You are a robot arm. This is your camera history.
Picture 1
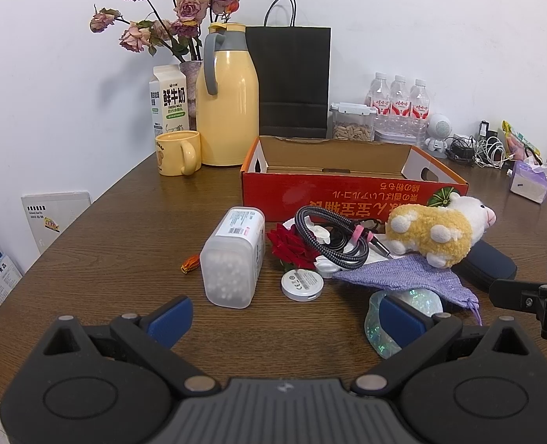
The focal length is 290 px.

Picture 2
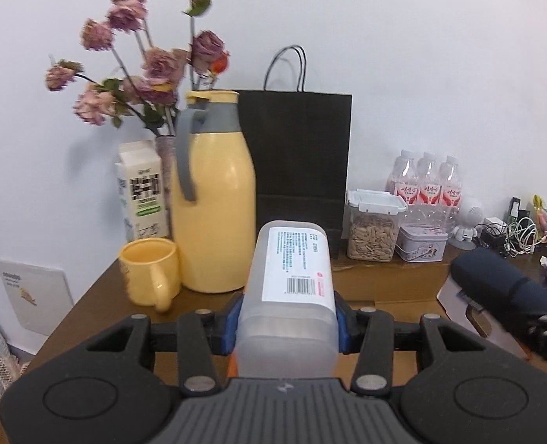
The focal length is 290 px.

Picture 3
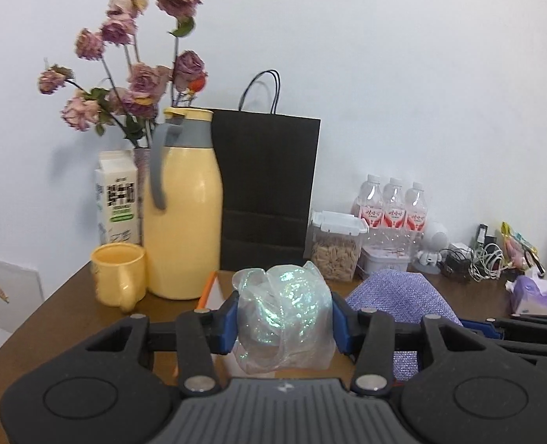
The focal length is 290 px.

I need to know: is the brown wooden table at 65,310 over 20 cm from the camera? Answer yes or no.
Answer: Yes
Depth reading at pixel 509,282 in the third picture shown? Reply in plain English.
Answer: Approximately 60.4 cm.
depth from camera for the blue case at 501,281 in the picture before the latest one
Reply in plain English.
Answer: Approximately 18.5 cm.
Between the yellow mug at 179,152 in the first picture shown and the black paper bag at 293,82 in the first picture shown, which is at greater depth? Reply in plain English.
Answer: The more distant is the black paper bag.
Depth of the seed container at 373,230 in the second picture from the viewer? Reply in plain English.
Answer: Somewhere near 54.9 cm.
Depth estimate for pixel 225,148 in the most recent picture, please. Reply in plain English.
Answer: Pixel 225,148 in the most recent picture sits about 55.7 cm away.
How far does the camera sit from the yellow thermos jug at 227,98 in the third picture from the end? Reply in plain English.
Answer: 54.1 cm.
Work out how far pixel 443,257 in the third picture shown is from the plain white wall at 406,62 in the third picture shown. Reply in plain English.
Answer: Best guess: 52.8 cm.
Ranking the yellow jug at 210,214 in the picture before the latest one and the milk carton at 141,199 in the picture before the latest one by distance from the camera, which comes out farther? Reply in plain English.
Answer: It's the milk carton.
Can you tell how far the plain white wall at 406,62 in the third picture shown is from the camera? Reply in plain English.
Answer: Its depth is about 60.4 cm.
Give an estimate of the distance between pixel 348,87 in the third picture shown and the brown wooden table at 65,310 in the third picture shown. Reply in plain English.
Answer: It's about 72.9 cm.
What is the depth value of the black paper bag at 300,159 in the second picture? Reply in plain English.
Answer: Roughly 53.0 cm.
